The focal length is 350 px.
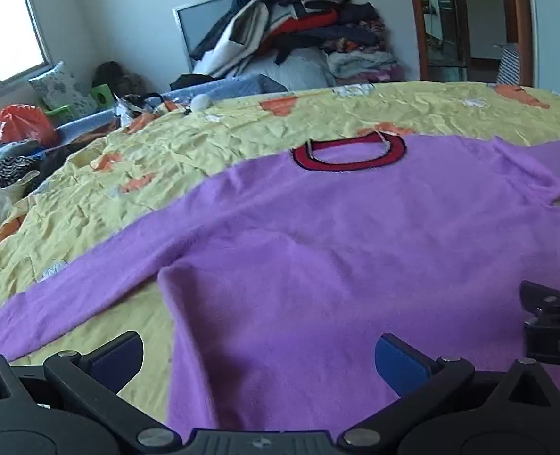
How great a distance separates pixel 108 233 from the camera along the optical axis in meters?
0.459

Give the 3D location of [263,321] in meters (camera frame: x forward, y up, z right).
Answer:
(0.284, -0.078, -0.013)

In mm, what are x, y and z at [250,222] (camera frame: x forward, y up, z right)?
(401, 6, -34)

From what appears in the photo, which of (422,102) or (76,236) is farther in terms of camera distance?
(422,102)

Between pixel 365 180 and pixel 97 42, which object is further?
pixel 97 42

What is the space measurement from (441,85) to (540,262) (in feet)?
2.010

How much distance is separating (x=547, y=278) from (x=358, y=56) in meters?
2.004

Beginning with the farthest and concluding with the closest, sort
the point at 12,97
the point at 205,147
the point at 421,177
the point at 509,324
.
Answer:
1. the point at 12,97
2. the point at 205,147
3. the point at 421,177
4. the point at 509,324

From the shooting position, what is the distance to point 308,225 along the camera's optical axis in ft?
1.254

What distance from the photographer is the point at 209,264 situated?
358 mm

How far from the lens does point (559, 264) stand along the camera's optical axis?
254 millimetres

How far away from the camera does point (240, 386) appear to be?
0.774 feet

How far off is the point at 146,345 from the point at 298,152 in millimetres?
359

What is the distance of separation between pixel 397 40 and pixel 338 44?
0.593 m

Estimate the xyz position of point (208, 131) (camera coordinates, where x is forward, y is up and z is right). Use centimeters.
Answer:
(73.1, 21.0, -15.2)

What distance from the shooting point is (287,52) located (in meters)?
1.939

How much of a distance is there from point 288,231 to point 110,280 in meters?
0.212

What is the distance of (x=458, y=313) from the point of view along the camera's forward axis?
227 millimetres

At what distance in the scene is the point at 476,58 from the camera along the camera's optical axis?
3.269m

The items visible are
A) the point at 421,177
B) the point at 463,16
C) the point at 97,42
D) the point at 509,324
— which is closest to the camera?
the point at 509,324

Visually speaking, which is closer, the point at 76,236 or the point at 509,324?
the point at 509,324

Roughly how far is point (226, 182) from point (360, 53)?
1831 mm

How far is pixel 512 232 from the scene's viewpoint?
0.304m
